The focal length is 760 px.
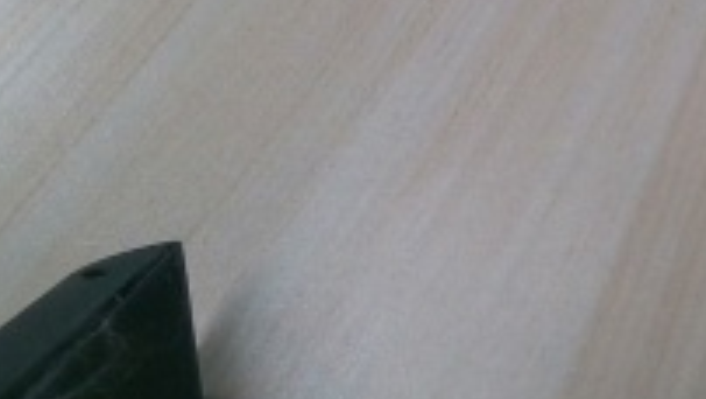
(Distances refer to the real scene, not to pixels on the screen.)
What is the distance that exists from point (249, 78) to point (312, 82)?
1.0cm

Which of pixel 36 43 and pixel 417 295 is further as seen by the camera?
pixel 36 43

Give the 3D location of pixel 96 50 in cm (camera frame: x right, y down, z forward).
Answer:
(-4.2, -2.5, 13.5)

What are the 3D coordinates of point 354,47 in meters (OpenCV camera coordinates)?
(0.001, -0.025, 0.130)

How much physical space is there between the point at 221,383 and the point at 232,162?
0.04 m

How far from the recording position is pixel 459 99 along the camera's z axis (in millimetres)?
122

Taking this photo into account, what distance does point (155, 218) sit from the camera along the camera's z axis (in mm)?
117

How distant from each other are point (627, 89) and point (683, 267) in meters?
0.03

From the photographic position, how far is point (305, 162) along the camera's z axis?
0.12 m

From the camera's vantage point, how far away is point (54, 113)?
129 mm

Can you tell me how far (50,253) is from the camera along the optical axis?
0.380 ft

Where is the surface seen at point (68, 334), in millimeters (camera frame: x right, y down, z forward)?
(-24, 12, 69)

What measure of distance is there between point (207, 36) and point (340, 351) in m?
0.06

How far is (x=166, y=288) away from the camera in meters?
0.08

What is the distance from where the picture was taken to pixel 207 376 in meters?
0.10

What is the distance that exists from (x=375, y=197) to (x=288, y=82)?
0.087 feet

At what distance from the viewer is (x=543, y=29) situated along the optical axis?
5.02 inches

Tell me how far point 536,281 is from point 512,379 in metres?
0.01

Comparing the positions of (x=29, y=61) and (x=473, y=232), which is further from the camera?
(x=29, y=61)

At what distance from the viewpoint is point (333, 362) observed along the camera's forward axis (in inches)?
4.04
